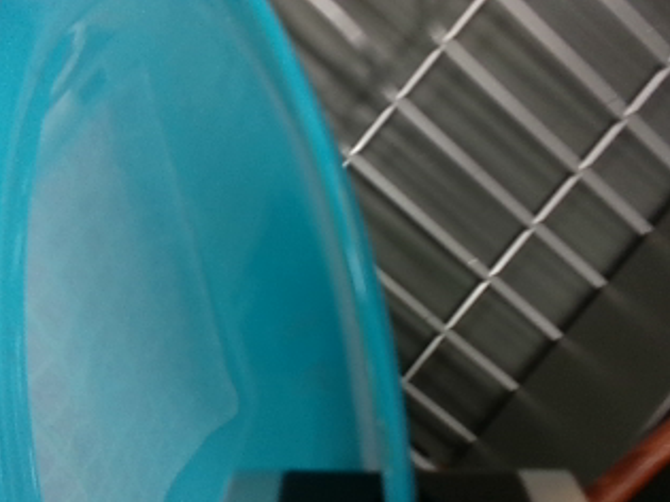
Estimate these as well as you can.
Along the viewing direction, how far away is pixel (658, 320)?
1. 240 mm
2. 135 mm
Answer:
1.
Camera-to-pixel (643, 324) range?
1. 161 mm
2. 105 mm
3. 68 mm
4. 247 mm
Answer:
4.
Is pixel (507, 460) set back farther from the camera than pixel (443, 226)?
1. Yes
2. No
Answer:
2.
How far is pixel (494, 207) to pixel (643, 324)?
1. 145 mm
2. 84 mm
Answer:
2.
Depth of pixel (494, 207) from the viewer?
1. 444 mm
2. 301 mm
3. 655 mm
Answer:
2.
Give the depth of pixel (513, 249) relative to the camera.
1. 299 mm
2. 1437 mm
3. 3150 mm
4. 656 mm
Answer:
1.
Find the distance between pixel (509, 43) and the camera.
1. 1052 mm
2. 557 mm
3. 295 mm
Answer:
3.
